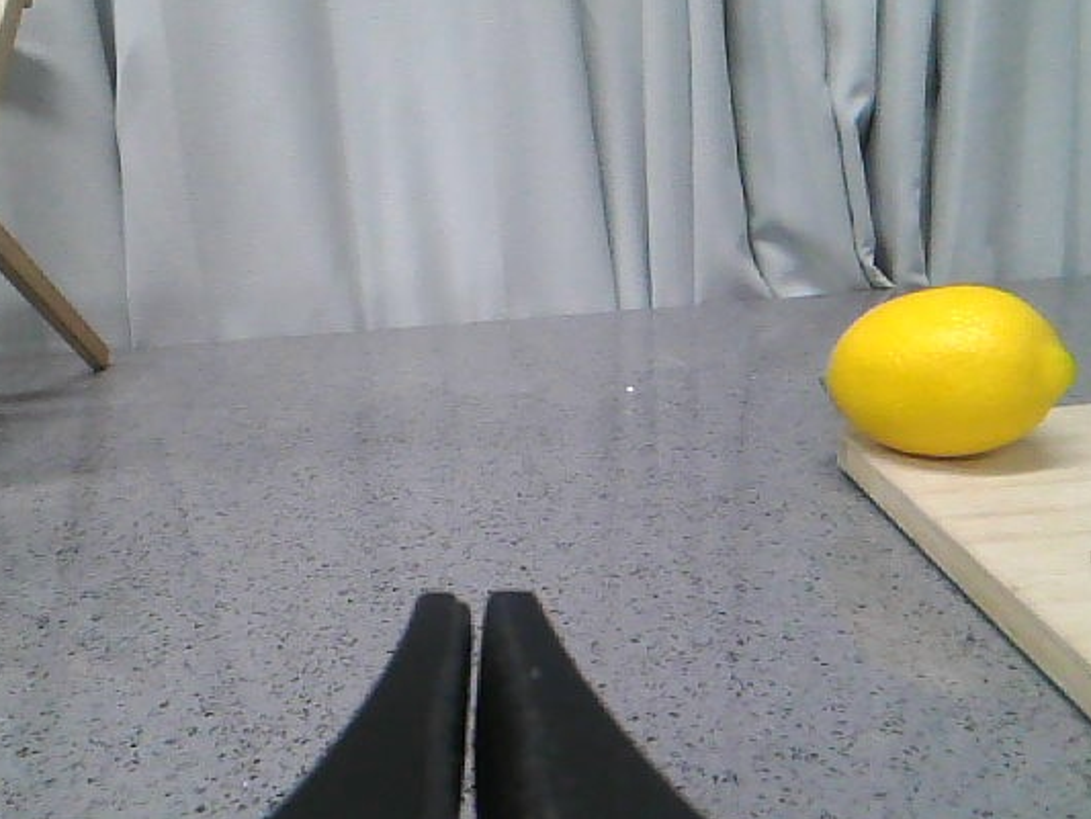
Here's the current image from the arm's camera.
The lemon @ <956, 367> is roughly 7 cm across.
